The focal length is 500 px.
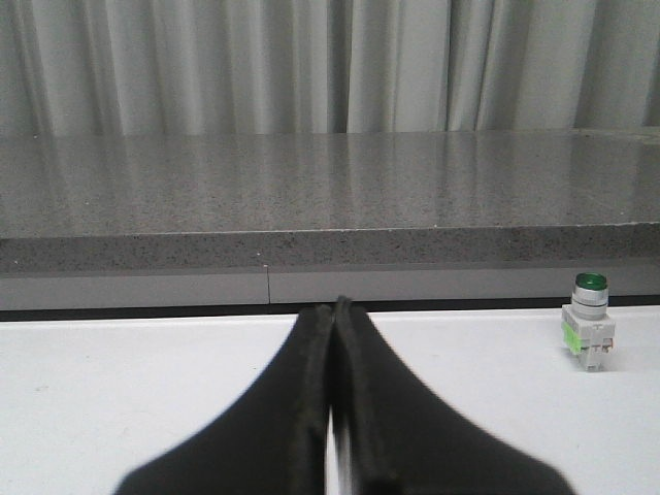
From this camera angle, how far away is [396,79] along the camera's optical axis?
1084 mm

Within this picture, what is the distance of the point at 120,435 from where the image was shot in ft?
1.244

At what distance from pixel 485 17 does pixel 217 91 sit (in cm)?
57.4

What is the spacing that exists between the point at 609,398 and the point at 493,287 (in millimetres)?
157

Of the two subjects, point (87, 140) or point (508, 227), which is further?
point (87, 140)

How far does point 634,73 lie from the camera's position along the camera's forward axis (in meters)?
1.121

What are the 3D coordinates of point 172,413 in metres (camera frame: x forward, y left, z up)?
(0.402, 0.125, -0.149)

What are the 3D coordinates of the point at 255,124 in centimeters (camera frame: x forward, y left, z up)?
(111.6, 16.7, 22.1)

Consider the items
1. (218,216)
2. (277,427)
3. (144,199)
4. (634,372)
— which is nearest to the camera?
(277,427)

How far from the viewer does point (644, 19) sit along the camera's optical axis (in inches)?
42.46

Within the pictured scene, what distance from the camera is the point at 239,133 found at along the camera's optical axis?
113.0cm

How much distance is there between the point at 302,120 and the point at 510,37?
1.546 ft

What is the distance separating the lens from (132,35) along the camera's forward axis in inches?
41.25

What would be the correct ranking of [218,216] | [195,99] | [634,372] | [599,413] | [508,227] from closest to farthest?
1. [599,413]
2. [634,372]
3. [508,227]
4. [218,216]
5. [195,99]

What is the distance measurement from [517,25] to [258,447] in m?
1.166

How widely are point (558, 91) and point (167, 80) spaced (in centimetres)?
85.2

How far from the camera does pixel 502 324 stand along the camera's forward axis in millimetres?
522

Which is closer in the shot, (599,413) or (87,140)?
(599,413)

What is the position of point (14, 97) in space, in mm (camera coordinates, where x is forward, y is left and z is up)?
(1100, 681, 274)

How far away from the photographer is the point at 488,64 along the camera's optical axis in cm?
106.1

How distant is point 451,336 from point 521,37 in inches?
32.89

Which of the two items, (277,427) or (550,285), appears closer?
(277,427)

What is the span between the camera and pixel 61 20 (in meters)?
1.039
